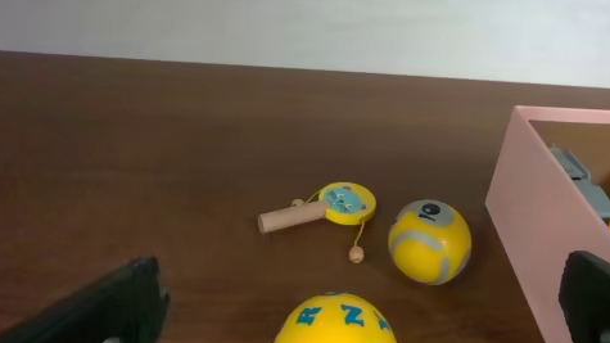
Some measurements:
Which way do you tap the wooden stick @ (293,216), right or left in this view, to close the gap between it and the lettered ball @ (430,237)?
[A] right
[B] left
A
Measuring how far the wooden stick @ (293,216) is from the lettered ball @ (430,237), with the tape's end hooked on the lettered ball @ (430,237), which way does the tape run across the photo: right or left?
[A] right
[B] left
B
